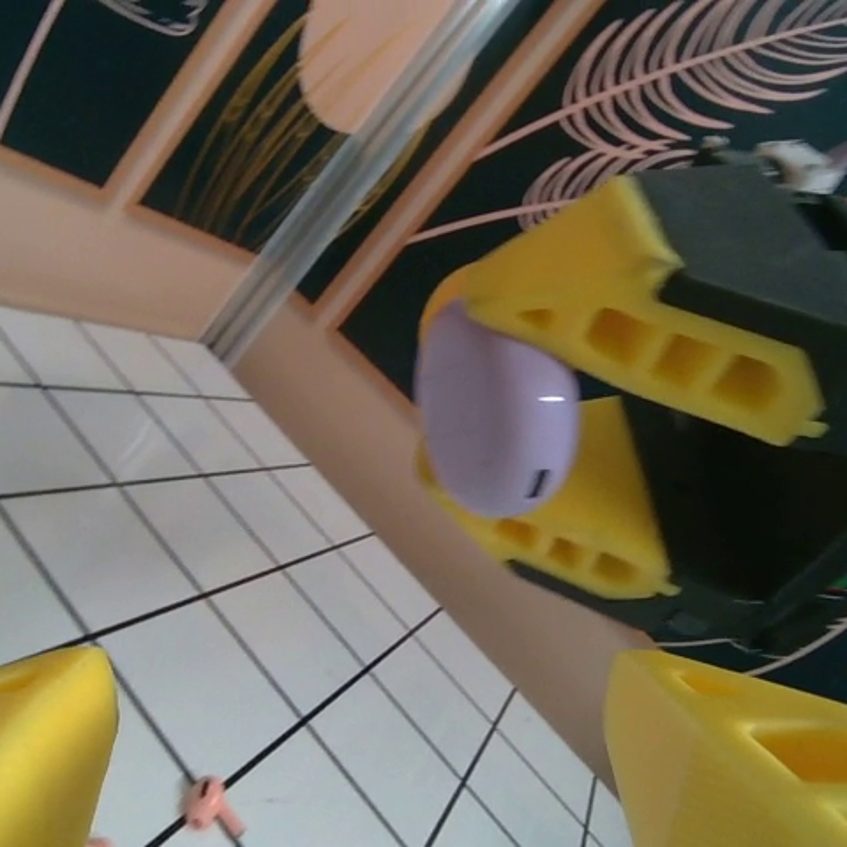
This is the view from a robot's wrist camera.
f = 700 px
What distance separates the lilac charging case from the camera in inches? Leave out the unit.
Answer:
5.3
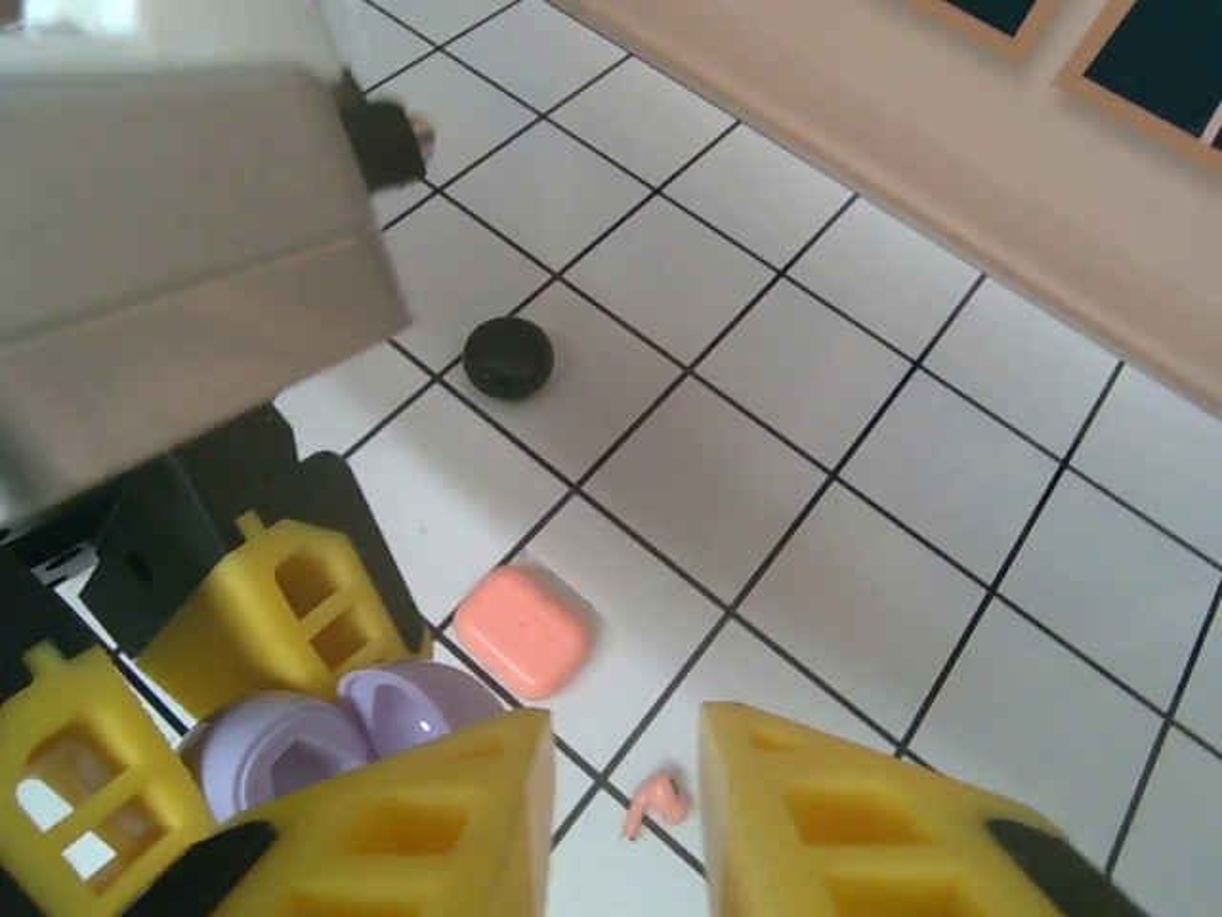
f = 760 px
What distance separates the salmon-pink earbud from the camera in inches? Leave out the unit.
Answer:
12.5
